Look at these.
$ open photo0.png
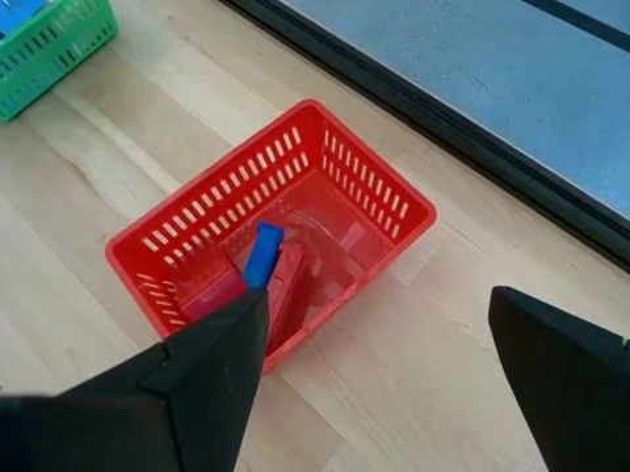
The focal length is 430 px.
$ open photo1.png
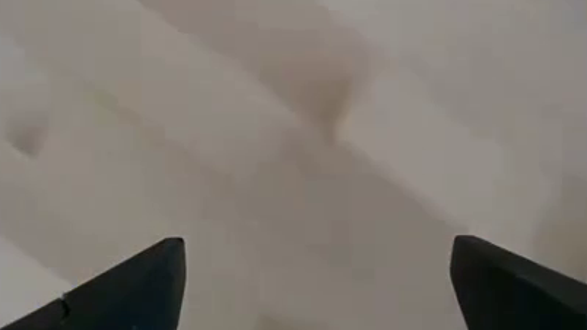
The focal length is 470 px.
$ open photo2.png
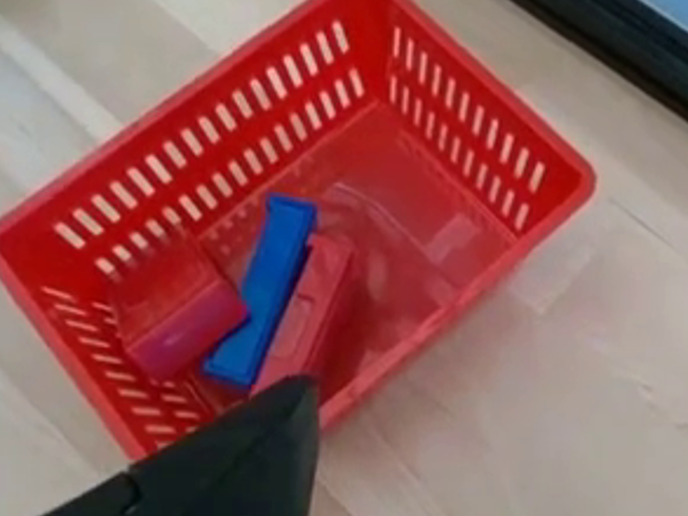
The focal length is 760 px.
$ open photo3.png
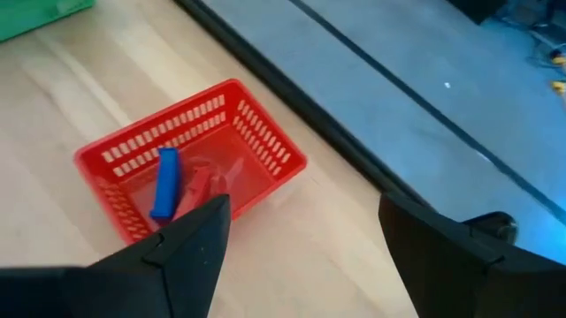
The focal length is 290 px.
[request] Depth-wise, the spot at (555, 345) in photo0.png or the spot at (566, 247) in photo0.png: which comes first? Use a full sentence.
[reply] In the comparison between the spot at (555, 345) in photo0.png and the spot at (566, 247) in photo0.png, the closer to the camera is the spot at (555, 345) in photo0.png.
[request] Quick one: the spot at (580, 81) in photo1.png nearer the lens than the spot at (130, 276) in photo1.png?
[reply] nope
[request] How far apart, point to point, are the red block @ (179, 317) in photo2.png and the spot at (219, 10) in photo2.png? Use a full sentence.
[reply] The red block @ (179, 317) in photo2.png and the spot at (219, 10) in photo2.png are 156 millimetres apart.
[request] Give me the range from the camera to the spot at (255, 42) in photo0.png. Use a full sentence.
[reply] Along the camera's viewing axis, the spot at (255, 42) in photo0.png is 366 millimetres out.
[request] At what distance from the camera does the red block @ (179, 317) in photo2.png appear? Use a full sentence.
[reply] Relative to the camera, the red block @ (179, 317) in photo2.png sits at a depth of 238 millimetres.
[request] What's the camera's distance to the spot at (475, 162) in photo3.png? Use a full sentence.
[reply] The scene depth at the spot at (475, 162) in photo3.png is 1526 millimetres.
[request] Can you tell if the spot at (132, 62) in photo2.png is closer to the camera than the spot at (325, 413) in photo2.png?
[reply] nope
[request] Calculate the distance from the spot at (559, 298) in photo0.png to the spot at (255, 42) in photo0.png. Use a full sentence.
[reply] The 3D distance between the spot at (559, 298) in photo0.png and the spot at (255, 42) in photo0.png comes to 310 millimetres.
